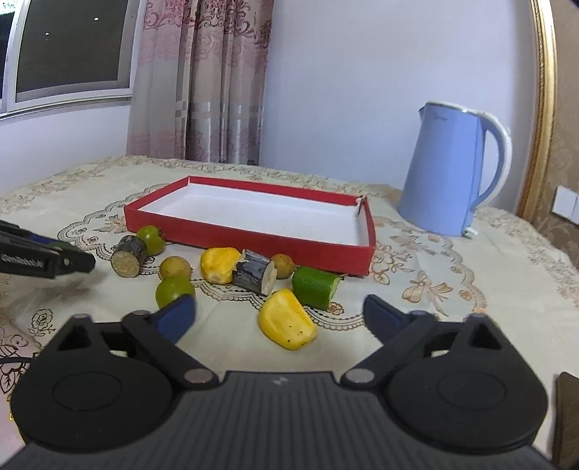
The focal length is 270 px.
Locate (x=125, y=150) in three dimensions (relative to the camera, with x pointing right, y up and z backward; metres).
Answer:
(-0.703, 0.363, -0.995)

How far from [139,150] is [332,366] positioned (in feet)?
3.464

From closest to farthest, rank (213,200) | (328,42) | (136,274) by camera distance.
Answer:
1. (136,274)
2. (213,200)
3. (328,42)

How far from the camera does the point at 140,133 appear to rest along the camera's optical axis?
0.905m

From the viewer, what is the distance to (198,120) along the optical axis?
3.211 feet

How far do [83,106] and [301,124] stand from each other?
1004 millimetres

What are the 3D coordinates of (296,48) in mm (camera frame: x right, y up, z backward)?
(44, 921, -1135)

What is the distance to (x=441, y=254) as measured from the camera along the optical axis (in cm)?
36.1

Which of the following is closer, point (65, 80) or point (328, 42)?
point (65, 80)

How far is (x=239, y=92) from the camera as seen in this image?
1117 millimetres

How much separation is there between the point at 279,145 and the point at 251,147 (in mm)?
143

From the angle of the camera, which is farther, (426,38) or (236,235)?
(426,38)

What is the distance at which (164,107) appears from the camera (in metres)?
0.884

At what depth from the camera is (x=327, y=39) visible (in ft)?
3.394

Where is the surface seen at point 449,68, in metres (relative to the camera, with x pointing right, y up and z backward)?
(0.612, 0.621, -0.768)

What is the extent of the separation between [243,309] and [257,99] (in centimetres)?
131.3

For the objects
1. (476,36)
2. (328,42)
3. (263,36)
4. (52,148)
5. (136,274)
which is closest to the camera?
(136,274)

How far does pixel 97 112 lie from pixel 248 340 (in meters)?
1.131

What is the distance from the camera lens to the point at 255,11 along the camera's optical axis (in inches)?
38.13

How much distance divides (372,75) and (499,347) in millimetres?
1202

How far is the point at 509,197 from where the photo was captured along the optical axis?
75.2cm

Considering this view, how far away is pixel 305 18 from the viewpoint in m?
1.044

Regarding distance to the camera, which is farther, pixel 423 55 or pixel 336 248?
pixel 423 55
